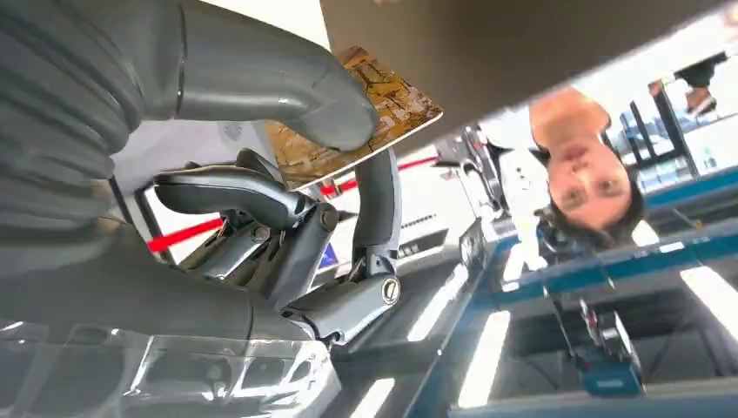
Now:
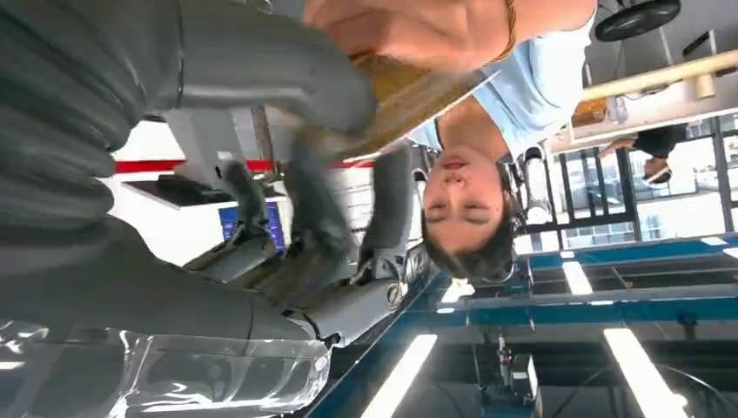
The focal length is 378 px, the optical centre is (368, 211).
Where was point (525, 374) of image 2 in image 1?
[615, 332]
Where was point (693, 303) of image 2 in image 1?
out of view
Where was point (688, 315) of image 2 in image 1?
out of view
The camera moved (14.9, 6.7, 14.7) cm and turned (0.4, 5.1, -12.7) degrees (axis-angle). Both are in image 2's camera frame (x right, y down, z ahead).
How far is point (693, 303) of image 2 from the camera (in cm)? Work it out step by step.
Match in image 1: out of view, so can't triangulate
Estimated depth ≈ 336.6 cm
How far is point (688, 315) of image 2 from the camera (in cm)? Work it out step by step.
Match in image 1: out of view, so can't triangulate
Estimated depth ≈ 340.0 cm
